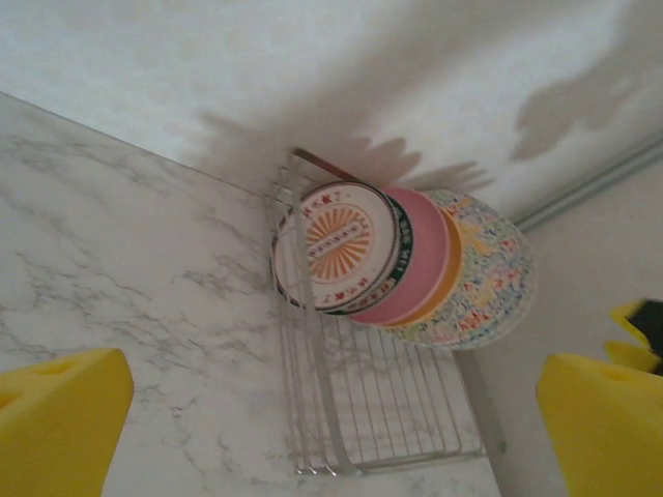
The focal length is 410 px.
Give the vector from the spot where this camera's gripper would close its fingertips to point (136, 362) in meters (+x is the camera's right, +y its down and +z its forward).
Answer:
(-0.183, 0.079, 0.282)

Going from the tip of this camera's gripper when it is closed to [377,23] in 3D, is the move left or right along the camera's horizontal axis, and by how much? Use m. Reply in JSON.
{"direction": "right", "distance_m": 0.048}

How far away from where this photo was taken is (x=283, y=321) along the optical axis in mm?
530

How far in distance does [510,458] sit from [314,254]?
21.12 inches

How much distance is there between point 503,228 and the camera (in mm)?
598

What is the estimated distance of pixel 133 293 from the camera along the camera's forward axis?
40.9cm

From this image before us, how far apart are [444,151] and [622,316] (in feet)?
1.025

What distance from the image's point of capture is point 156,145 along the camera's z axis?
51.1cm

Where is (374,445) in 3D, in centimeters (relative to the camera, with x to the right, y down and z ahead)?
(5.8, 26.1, 52.9)

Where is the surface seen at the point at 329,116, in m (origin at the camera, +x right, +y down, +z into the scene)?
(0.000, -0.166, 0.516)

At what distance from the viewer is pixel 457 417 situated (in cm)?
69.0

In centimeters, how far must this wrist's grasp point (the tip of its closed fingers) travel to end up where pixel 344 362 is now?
49.2

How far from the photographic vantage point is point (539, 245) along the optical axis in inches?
30.71

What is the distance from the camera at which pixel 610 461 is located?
7.1 cm

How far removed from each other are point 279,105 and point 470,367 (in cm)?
62.3

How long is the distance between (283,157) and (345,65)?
6.27 inches

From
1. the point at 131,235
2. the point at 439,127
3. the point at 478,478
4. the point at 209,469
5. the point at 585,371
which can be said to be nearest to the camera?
the point at 585,371

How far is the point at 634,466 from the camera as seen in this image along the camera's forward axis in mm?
66

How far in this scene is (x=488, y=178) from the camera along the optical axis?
2.249 feet

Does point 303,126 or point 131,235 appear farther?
point 303,126

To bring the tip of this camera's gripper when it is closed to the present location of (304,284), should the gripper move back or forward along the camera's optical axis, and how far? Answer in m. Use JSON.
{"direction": "forward", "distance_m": 0.339}

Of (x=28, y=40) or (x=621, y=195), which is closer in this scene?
(x=28, y=40)

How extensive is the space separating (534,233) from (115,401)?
33.01 inches

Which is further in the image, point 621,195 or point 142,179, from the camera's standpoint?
point 621,195

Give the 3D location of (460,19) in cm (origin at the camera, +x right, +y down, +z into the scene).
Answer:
(13.9, -24.3, 42.9)

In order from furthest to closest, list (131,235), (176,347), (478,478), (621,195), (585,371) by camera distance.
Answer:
(621,195)
(478,478)
(131,235)
(176,347)
(585,371)

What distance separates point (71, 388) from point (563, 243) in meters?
0.829
